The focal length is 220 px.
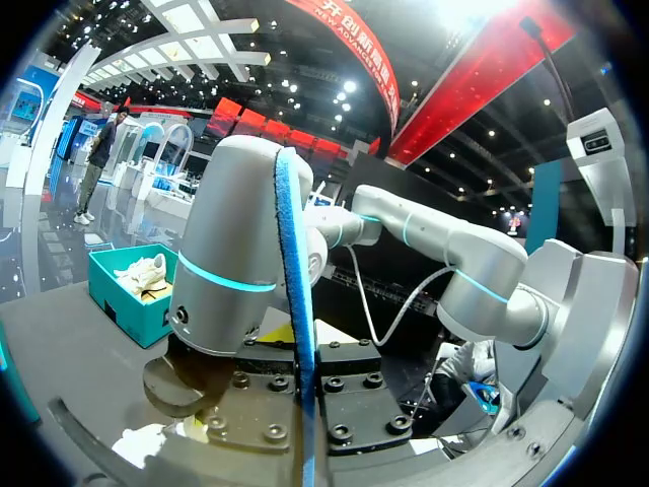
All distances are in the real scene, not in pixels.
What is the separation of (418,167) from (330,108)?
135.63 inches

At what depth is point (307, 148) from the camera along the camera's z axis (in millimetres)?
6426

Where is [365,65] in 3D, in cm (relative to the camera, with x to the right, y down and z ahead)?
(100.4, -354.2, 313.9)

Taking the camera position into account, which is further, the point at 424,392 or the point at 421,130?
the point at 421,130

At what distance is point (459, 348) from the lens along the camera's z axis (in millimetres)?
1069

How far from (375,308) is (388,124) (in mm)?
4962

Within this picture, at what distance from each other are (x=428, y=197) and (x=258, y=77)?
608.7 centimetres

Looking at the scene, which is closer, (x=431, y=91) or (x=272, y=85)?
(x=431, y=91)

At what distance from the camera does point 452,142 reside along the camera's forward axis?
460.6cm

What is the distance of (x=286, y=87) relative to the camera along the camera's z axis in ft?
16.967

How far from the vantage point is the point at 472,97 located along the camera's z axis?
2585mm

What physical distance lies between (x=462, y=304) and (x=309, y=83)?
6.308m

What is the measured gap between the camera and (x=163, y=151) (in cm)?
444.3

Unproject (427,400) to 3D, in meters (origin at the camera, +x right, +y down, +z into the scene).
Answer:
(0.828, 1.173, 1.102)

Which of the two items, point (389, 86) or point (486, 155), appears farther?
point (486, 155)

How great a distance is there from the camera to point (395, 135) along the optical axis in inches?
202.50

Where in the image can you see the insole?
(294, 294)

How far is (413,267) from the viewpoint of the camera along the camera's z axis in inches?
91.48
